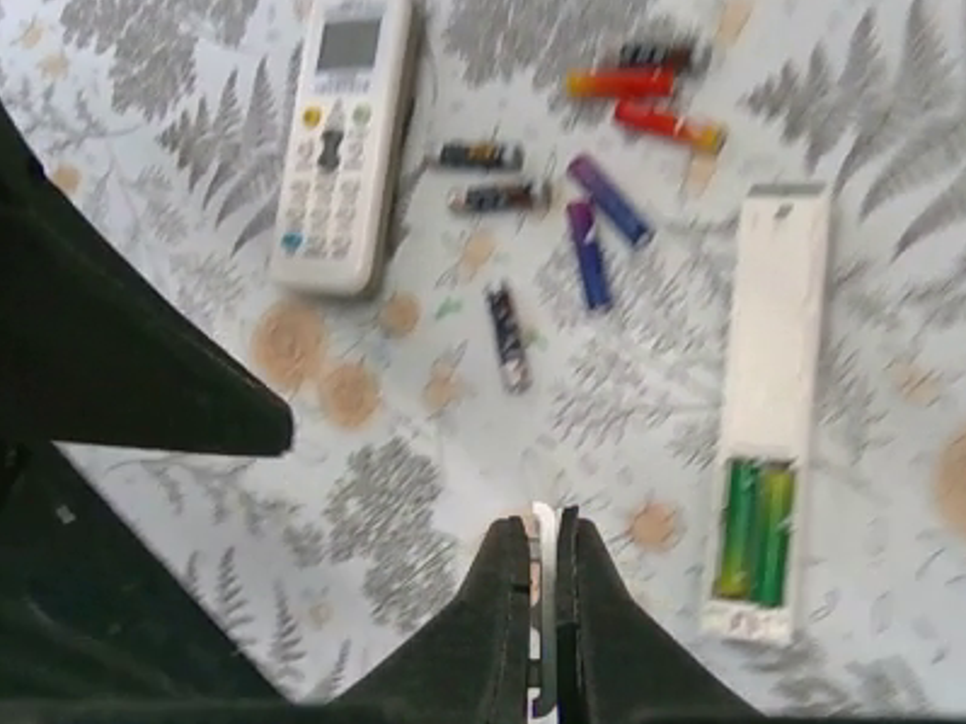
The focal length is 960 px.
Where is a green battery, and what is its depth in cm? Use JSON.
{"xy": [742, 485], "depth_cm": 31.1}
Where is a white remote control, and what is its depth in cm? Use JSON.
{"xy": [359, 42], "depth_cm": 39.2}
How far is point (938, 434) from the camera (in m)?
0.310
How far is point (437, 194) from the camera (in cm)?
39.5
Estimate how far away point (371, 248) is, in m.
0.382
